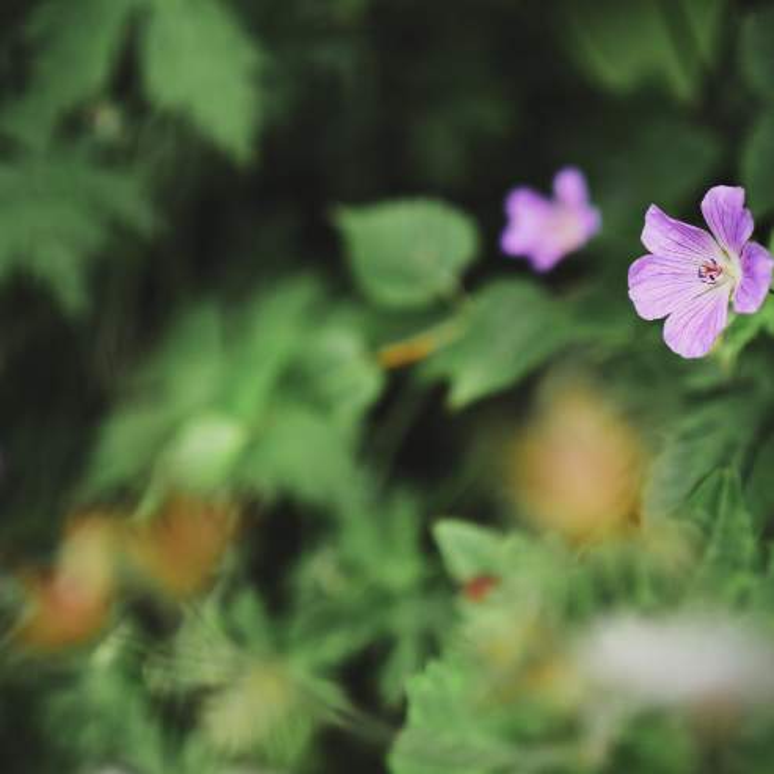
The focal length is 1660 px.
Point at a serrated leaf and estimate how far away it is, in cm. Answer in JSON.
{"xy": [500, 341], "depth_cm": 39.8}
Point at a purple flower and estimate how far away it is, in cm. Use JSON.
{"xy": [550, 220], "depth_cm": 41.8}
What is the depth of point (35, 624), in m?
0.43
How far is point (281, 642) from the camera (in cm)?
40.9
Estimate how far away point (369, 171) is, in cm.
51.6
